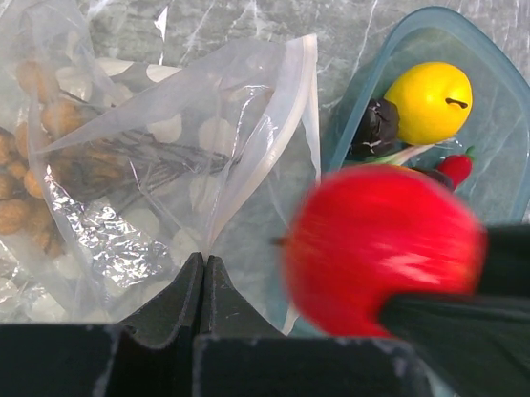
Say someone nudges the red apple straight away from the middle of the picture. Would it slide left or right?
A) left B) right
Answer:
B
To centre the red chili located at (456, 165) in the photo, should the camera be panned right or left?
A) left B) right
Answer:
B
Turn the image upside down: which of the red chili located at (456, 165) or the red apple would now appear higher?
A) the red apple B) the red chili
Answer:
A
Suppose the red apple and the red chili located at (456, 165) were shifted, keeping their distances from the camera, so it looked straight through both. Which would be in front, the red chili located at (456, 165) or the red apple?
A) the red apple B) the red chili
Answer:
A
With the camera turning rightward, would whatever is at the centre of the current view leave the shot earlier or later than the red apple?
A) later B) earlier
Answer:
B
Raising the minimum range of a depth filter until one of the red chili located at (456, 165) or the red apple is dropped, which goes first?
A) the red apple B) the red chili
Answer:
A
